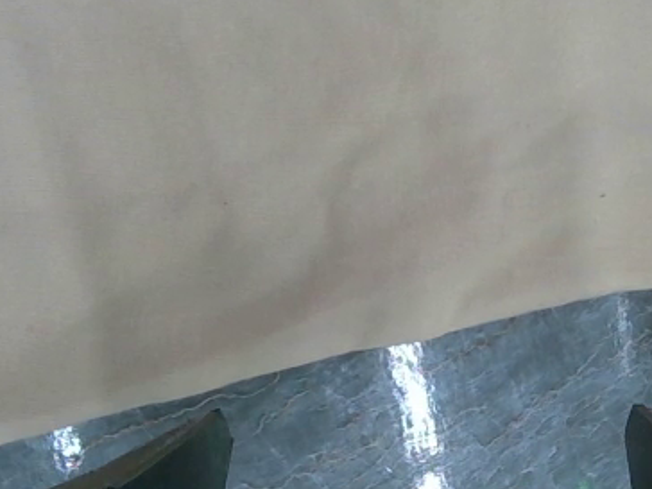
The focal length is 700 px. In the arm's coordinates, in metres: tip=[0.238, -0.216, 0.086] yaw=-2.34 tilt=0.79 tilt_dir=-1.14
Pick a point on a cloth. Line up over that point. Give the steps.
Cloth: at (174, 154)
Where the gripper would land: (345, 364)
Gap right in the image ≈ -0.048 m
Gap up in the image ≈ 0.062 m
Image right, in the arm's axes = (cos(yaw), sin(yaw)) = (cos(-2.34), sin(-2.34)) = (-0.696, -0.718)
Image up, in the arm's axes = (-sin(yaw), cos(yaw)) = (0.718, -0.696)
Move = gap right × image right + gap up × image up = -0.048 × (-0.696, -0.718) + 0.062 × (0.718, -0.696) = (0.078, -0.009) m
Goal = tip + move = (0.238, -0.216) + (0.078, -0.009) = (0.316, -0.225) m
Length of the move = √(0.078² + (-0.009)²) = 0.079 m
Lined up before the move (within 0.02 m)? 0.079 ≥ 0.02, so no
